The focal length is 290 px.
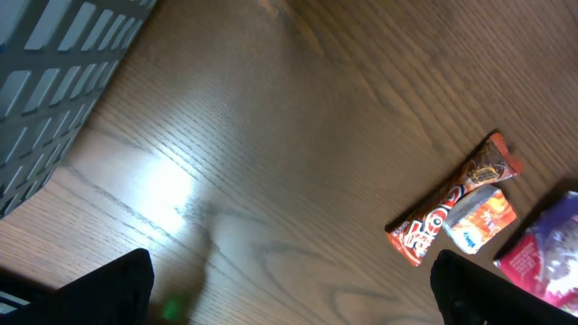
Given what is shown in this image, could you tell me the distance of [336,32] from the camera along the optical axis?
0.942 feet

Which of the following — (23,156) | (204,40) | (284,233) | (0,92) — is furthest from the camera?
(284,233)

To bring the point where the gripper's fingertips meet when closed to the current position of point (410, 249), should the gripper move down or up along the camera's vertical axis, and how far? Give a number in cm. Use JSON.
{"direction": "down", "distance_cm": 6.8}

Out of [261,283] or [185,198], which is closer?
[185,198]

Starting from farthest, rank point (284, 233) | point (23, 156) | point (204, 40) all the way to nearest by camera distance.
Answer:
point (284, 233)
point (204, 40)
point (23, 156)

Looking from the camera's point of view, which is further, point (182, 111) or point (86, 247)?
point (86, 247)

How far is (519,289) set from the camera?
0.066 meters

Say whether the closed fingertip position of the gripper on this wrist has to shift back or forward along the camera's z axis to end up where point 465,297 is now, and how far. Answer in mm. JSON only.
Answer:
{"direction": "back", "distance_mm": 18}

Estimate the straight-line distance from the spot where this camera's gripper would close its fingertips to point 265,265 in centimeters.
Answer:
27.9

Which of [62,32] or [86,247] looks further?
[86,247]

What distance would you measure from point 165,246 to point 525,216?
0.459 metres

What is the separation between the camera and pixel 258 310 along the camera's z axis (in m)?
0.377

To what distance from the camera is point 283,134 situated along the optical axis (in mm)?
311

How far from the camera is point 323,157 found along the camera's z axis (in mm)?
324

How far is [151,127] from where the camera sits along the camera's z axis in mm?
291

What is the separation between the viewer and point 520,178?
1.204ft

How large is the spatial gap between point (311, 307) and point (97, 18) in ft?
1.237

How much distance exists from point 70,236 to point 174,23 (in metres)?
0.249

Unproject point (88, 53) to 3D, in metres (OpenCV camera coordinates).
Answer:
(-0.130, -0.071, 0.187)

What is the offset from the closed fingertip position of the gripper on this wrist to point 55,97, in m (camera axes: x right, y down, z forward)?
(-0.144, -0.074, 0.083)

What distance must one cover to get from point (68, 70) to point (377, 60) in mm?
260

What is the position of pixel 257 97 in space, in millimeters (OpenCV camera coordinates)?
(-33, -66, 296)

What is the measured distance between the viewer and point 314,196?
0.337 meters

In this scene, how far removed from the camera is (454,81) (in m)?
0.318

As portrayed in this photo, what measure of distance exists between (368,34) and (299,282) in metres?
0.298

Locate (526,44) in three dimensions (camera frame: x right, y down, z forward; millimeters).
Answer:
(257, -129, 316)

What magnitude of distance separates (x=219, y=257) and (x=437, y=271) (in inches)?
11.64
